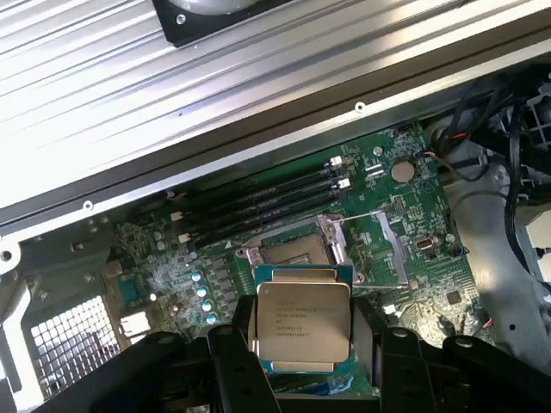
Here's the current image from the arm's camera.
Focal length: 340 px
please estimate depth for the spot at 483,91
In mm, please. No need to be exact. Approx. 281 mm
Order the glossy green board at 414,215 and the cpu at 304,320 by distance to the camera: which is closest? The cpu
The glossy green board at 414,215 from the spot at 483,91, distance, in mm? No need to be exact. Approx. 118 mm
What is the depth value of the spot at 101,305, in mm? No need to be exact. Approx. 281 mm
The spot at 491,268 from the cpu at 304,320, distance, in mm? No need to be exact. Approx. 255 mm
